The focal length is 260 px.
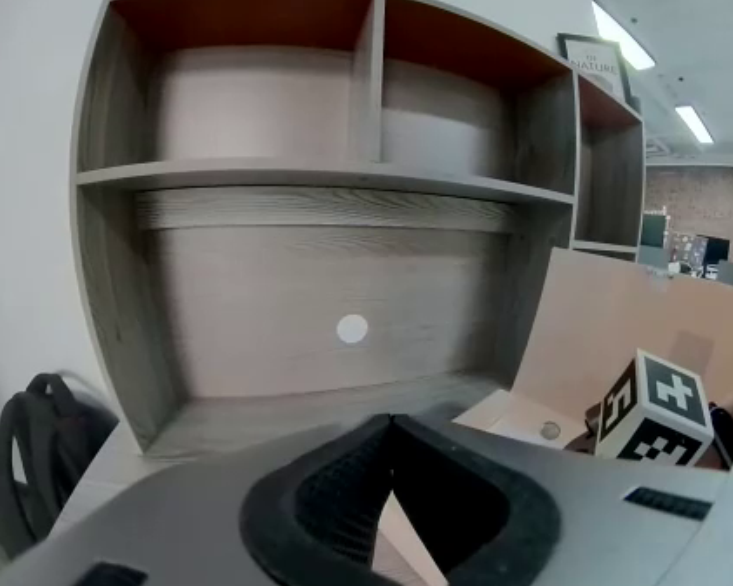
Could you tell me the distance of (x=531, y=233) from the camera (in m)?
0.423

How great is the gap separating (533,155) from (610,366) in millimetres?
385

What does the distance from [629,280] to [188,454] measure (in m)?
0.661

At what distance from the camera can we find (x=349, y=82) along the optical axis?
347 millimetres

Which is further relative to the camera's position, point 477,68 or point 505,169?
point 505,169

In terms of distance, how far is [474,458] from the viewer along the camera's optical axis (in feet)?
0.222

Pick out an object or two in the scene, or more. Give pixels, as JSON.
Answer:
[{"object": "dark backpack", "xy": [40, 446]}]

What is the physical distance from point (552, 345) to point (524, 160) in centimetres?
34.7

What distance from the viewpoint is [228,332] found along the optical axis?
40.0cm

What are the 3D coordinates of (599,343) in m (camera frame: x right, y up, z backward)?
(0.338, -0.076, -0.297)

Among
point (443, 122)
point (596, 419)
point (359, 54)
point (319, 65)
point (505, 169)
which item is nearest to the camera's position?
point (596, 419)

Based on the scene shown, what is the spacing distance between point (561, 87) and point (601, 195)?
32.6cm

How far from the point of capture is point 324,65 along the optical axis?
0.332m

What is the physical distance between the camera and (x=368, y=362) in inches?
18.45

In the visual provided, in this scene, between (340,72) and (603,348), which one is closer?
(603,348)

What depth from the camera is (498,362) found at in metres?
0.524

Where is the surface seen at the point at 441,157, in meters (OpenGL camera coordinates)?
(0.125, 0.233, -0.408)

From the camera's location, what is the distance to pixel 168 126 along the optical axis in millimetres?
303
